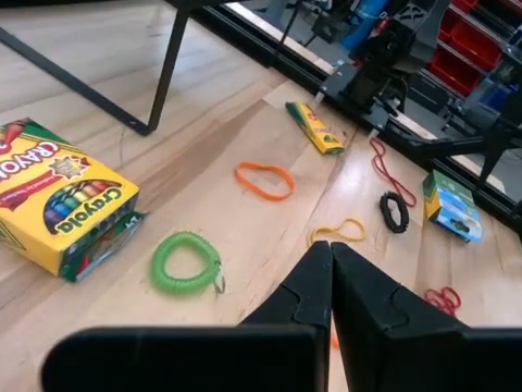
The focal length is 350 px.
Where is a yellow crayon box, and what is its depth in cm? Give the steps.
Pixel: (33, 191)
Edges: (8, 246), (69, 142)
Span in the image = sqrt((69 - 8)^2 + (246 - 142)^2) = 121 px
Actual span ≈ 8.1 cm
Distance = focal length * actual span / span in the image = 350 * 8.1 / 121 = 23.4 cm
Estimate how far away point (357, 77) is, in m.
0.56
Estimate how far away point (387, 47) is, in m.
0.51
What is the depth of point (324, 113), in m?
0.56
